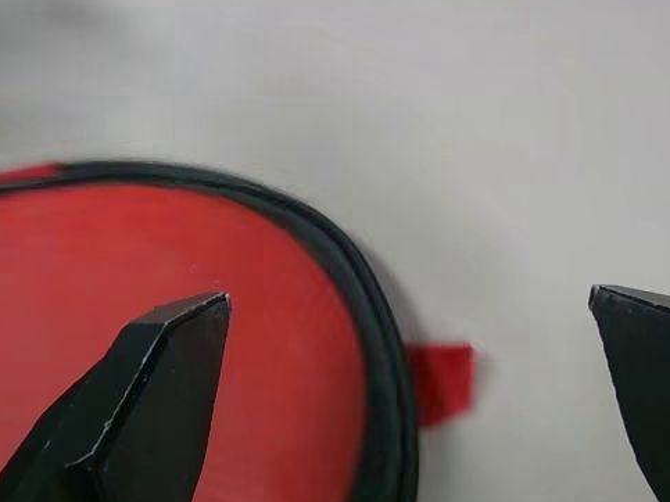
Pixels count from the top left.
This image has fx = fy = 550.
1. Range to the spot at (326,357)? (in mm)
159 millimetres
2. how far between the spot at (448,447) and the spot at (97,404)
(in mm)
120 millimetres
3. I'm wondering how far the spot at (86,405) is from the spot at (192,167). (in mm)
152 millimetres
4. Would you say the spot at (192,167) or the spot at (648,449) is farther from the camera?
the spot at (192,167)
